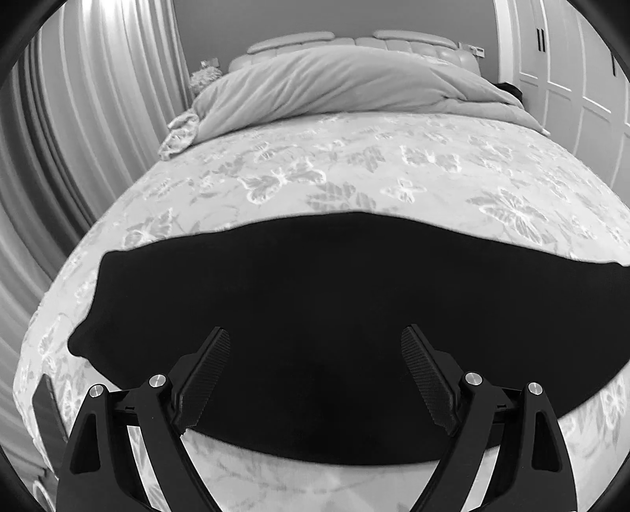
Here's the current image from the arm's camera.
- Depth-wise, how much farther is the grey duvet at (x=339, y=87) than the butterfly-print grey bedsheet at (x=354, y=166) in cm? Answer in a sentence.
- It's 24.4 cm deeper.
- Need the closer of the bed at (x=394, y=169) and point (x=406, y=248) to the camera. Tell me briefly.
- Going with point (x=406, y=248).
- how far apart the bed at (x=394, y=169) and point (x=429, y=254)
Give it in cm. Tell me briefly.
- Somewhere around 22.2 cm.
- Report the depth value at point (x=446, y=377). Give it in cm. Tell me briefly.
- 7.1 cm.
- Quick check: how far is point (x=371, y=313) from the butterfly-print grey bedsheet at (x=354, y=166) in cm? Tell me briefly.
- About 30.3 cm apart.
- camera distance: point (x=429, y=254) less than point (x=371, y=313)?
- No.
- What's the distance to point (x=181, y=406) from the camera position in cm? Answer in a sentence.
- It's 6.0 cm away.
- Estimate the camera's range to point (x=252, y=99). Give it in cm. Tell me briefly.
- Somewhere near 66.3 cm.
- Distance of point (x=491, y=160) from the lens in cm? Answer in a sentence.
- Point (x=491, y=160) sits about 39.5 cm away.
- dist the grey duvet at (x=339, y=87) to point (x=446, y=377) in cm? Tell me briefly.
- About 84.8 cm.
